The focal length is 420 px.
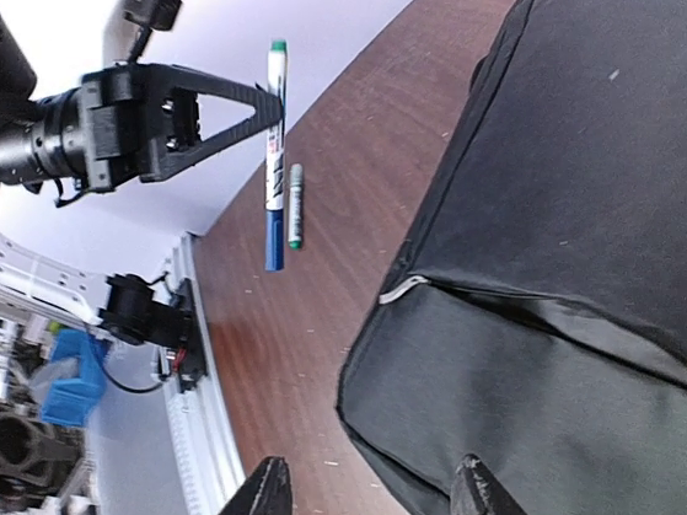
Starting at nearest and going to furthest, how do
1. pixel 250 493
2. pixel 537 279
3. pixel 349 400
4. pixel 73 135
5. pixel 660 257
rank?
pixel 250 493, pixel 660 257, pixel 537 279, pixel 73 135, pixel 349 400

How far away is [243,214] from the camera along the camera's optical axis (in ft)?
2.070

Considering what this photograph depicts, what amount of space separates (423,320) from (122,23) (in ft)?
0.801

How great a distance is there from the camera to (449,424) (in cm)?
21.0

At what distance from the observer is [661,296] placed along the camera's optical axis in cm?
13.2

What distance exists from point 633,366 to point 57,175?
1.103ft

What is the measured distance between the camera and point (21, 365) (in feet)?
9.278

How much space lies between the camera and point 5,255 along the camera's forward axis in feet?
1.310

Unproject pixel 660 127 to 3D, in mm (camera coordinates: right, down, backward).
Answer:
(156, -64, -157)

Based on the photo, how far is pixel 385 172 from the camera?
0.452 metres

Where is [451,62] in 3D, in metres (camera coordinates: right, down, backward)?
(0.128, -0.235, -0.452)

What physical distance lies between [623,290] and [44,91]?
71.7 centimetres

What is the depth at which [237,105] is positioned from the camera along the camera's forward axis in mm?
622

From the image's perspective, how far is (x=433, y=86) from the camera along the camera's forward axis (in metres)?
0.456

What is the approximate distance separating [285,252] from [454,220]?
306 millimetres

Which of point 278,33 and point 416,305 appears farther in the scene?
point 278,33

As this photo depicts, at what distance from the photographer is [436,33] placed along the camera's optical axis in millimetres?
493

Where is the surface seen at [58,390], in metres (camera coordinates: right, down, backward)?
(-0.631, 0.292, -0.741)

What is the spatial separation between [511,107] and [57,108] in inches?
11.25

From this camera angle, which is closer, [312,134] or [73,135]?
[73,135]

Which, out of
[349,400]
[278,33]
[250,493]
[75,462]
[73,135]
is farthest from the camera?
[75,462]

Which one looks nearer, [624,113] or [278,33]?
[624,113]

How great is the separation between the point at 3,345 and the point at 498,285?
410.1 cm
